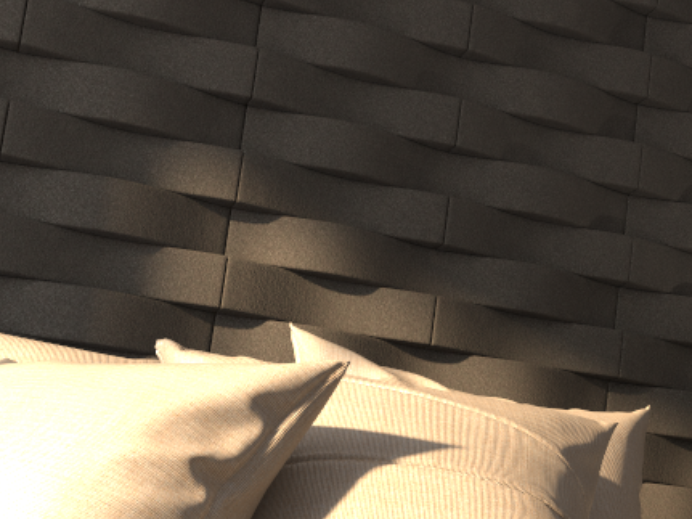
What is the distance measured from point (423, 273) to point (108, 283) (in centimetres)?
58

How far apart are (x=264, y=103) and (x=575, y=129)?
25.0 inches

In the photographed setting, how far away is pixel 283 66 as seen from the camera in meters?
2.75

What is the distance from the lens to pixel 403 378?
217 cm

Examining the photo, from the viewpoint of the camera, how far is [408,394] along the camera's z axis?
1802 mm

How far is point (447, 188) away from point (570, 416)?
0.97 m

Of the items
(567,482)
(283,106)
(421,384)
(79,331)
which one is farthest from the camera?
(283,106)

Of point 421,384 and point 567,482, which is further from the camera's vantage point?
point 421,384

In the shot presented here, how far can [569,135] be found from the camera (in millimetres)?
2908

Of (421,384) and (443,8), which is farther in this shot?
(443,8)

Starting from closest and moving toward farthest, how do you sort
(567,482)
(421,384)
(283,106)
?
1. (567,482)
2. (421,384)
3. (283,106)

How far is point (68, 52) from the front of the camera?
266 cm

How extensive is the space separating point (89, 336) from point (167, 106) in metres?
0.44

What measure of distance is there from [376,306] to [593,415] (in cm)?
63

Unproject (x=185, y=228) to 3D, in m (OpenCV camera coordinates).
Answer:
(-0.28, -0.05, 2.67)

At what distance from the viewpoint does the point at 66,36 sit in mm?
2666

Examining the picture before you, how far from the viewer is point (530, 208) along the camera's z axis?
2.82 metres

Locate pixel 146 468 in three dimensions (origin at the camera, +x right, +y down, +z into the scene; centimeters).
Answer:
(-20, 21, 149)

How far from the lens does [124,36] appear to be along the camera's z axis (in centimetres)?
272

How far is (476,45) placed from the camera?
285cm

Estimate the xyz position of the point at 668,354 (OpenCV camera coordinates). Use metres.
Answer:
(0.66, 0.19, 2.87)

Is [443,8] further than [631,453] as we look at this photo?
Yes

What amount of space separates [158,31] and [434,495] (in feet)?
4.48
